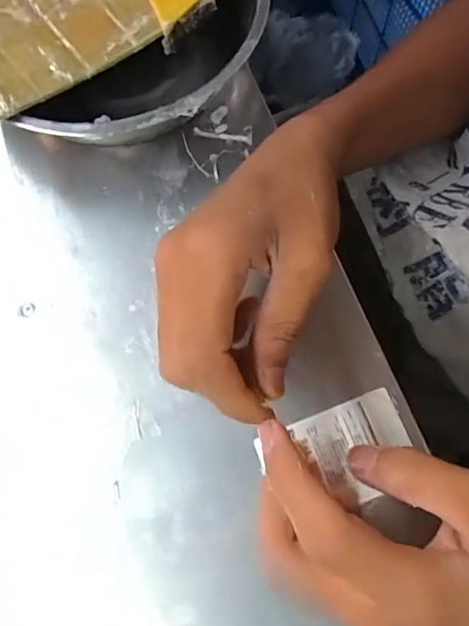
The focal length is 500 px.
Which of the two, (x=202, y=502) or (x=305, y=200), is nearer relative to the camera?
(x=305, y=200)

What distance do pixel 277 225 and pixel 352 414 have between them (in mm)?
127

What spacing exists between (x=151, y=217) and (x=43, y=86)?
96 mm

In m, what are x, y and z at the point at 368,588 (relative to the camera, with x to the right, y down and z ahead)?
(0.047, 0.094, 0.177)

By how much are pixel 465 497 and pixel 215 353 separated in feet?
0.371

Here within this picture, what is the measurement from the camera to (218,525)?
26.5 centimetres

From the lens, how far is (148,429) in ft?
0.929

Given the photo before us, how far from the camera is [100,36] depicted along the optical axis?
0.289 meters

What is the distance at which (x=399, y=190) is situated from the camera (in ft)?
1.041

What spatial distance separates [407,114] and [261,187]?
0.495 feet

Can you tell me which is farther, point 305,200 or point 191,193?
point 191,193

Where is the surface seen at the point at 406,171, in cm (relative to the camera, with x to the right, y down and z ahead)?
(12.2, -10.2, 33.8)

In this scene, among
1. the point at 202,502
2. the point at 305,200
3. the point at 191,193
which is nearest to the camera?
the point at 305,200

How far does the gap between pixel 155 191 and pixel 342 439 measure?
19.2 centimetres

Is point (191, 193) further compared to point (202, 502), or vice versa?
point (191, 193)

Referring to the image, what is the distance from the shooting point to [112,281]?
309mm

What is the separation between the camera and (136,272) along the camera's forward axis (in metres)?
0.309

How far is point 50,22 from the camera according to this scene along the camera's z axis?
0.953ft

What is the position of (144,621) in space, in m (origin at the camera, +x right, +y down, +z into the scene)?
(-0.043, 0.149, 0.258)

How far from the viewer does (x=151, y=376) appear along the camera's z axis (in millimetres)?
291

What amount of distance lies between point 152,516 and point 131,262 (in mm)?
146

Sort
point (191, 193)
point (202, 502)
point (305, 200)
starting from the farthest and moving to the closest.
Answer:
point (191, 193) → point (202, 502) → point (305, 200)

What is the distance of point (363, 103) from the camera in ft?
0.866
